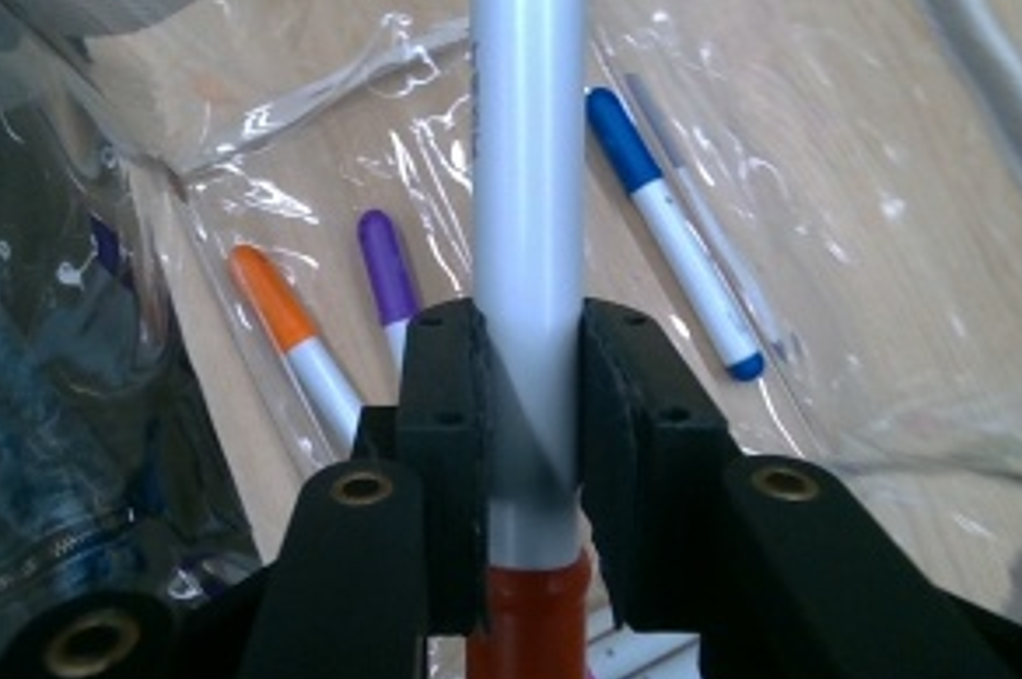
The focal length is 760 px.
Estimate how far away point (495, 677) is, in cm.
11.5
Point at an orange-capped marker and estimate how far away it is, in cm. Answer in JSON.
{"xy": [288, 330], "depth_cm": 29.4}
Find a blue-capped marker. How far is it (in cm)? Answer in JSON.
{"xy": [673, 229], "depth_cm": 30.8}
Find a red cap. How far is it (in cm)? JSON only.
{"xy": [530, 642], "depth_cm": 11.2}
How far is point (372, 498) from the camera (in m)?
0.07
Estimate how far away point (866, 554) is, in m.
0.06
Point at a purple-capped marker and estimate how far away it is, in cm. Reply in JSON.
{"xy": [390, 271], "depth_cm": 30.2}
